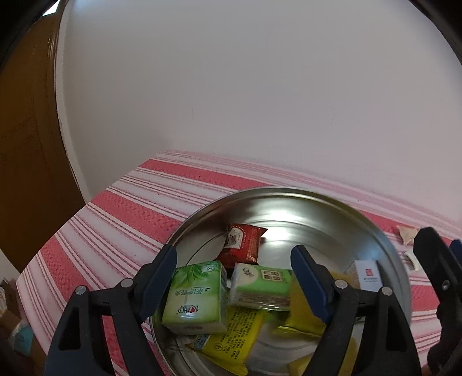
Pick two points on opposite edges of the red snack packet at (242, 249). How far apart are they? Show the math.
Real size ≈ 3.9 cm
Edge pixels: (224, 244), (257, 254)
Size in pixels = √((257 - 224)² + (254 - 244)²) = 34 px
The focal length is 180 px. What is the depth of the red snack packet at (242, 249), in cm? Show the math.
Depth = focal length × real size / size in pixels = 180 × 3.9 / 34 = 20.6 cm
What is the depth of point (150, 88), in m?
0.431
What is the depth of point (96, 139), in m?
0.648
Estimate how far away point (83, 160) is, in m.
0.788
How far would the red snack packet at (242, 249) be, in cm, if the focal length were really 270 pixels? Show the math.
Depth = focal length × real size / size in pixels = 270 × 3.9 / 34 = 31.0 cm
